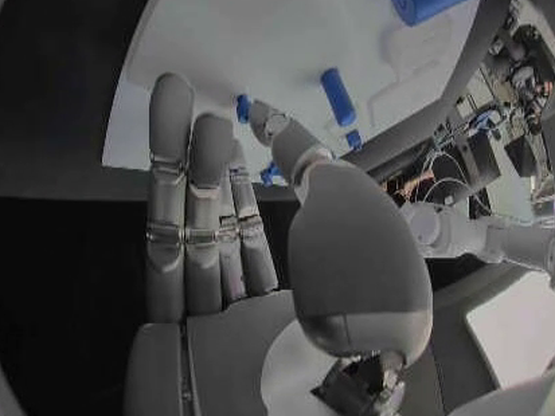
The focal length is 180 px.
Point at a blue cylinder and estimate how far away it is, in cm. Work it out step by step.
Pixel: (336, 91)
Endpoints: (326, 70), (349, 123)
Span in the image = sqrt((349 - 326)^2 + (123 - 70)^2) = 58 px
True span: about 4.2 cm
Distance = focal length * true span / span in the image = 180 * 4.2 / 58 = 13.0 cm
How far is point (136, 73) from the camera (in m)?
0.083
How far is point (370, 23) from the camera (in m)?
0.112
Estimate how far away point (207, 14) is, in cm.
7.6
